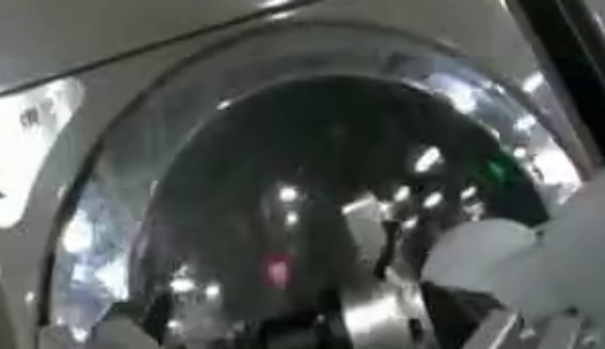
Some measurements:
Quick one: depth of the spot near (x=273, y=175)?
Answer:
717 mm
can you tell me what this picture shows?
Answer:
a blurry close-up of a big dark, shiny round surface with a silvery rim, with metallic parts along the bottom and a pale shape at the right.
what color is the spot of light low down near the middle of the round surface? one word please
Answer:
red
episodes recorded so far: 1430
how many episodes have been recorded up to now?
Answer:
1430 episodes
Is the spot at (x=409, y=15) further away from the camera than the spot at (x=78, y=216)?
Answer:
Yes
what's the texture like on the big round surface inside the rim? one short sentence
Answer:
it looks smooth and glossy, with bright spots of light on it.
At what distance from the camera does the spot at (x=557, y=122) appear?
Answer:
787 mm
Can you estimate how far the spot at (x=409, y=15) is from the spot near (x=273, y=175)?
Answer:
257 mm
